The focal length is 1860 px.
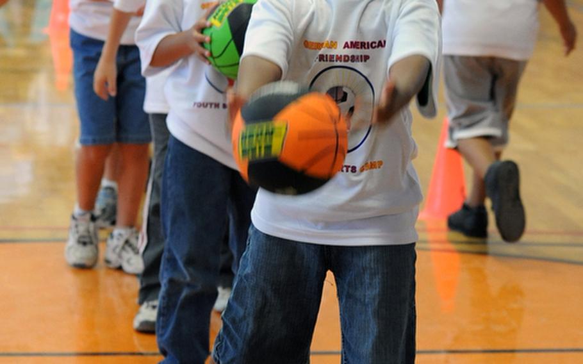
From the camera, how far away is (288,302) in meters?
3.52

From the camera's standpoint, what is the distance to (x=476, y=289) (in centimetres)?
634

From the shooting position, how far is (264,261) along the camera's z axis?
3.52 metres

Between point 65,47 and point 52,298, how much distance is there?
9.15 m

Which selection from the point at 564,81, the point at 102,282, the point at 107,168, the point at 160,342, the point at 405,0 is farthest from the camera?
the point at 564,81

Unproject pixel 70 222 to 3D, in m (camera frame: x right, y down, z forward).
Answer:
(-0.79, 0.15, 6.63)

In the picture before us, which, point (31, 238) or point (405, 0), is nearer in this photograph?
point (405, 0)

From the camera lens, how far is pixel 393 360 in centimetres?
344

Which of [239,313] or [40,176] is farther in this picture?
[40,176]

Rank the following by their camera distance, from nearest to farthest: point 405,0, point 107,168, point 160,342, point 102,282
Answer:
point 405,0 < point 160,342 < point 102,282 < point 107,168

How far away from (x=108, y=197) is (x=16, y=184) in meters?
1.03

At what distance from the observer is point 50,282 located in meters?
6.22

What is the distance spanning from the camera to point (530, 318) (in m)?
5.89

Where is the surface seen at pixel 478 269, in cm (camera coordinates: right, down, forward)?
(68, 32, 672)

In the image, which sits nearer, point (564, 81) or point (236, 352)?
point (236, 352)

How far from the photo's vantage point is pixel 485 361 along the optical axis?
5288 millimetres

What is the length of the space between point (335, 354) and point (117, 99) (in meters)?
1.50

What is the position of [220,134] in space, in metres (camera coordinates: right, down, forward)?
(-0.18, -0.12, 4.56)

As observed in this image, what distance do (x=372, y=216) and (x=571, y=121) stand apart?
7.62 m

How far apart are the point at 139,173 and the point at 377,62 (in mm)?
3222

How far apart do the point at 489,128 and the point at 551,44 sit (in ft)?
30.0

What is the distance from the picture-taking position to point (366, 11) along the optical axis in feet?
11.1

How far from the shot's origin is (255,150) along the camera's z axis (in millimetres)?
2799
